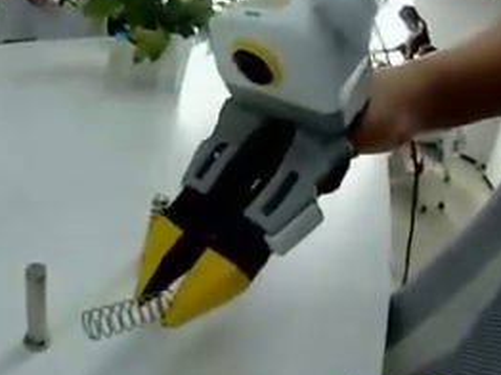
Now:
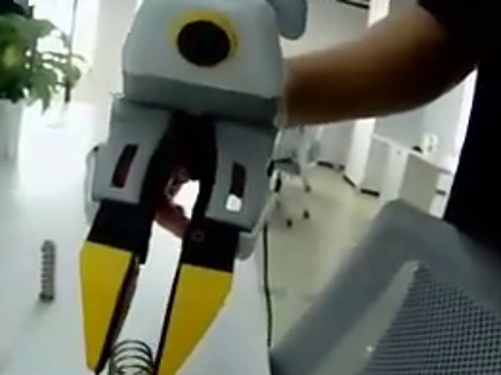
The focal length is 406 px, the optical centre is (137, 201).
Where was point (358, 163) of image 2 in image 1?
[499, 165]
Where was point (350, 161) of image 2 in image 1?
[492, 161]
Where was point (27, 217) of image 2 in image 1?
[191, 141]
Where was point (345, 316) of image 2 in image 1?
[462, 275]
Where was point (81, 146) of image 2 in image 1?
hidden
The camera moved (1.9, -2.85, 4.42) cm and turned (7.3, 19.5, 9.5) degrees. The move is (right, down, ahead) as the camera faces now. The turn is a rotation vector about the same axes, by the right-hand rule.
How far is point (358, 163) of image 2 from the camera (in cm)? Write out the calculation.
Same point in image 1: (499, 165)
Lens distortion: too large to triangulate
Depth by eye ≈ 451.9 cm
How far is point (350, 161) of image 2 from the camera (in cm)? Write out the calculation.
Same point in image 1: (492, 161)
Lens distortion: too large to triangulate
Depth by eye ≈ 480.9 cm
